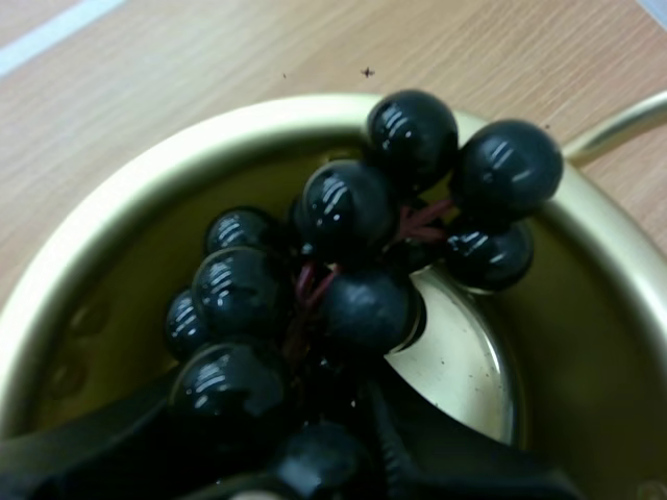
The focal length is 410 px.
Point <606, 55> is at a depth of 17.1 cm.
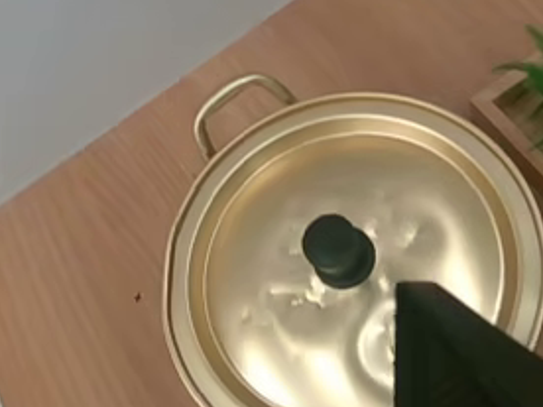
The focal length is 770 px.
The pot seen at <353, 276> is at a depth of 32.6 cm.
